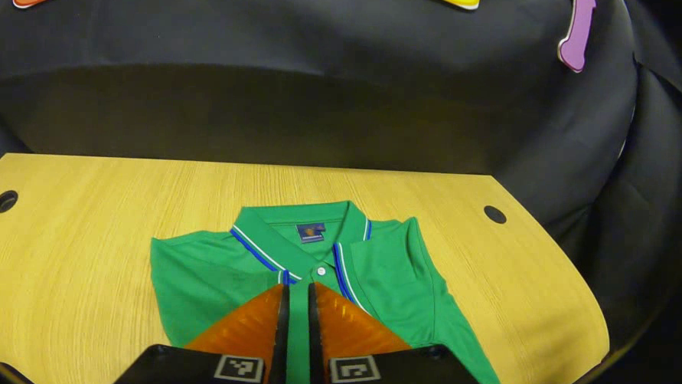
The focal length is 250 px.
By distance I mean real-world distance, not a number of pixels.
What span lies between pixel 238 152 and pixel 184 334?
0.231 m

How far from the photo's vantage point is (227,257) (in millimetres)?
206

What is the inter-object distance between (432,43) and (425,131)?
0.141 meters

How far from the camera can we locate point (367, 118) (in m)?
0.280

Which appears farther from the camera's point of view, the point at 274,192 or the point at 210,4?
the point at 274,192

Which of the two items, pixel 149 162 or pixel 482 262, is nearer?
pixel 149 162

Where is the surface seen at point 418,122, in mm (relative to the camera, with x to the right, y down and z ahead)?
(108, -103, 307)

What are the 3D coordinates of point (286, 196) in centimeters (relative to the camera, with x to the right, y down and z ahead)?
(-6.6, 0.7, 29.0)

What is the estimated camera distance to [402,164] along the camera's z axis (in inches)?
14.35

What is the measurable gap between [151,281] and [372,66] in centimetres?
32.5

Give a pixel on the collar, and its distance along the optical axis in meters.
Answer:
[294,228], 0.257 meters

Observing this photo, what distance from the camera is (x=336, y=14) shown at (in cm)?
17.7

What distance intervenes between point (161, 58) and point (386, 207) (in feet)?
1.098

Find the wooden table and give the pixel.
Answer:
[72, 259]

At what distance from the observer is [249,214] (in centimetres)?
24.8

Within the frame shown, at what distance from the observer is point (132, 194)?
0.682 feet

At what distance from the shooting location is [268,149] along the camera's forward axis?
27.6 cm

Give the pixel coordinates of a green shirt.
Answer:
(393, 274)

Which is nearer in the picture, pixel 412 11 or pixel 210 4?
pixel 210 4

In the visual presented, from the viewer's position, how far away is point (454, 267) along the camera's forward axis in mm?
288
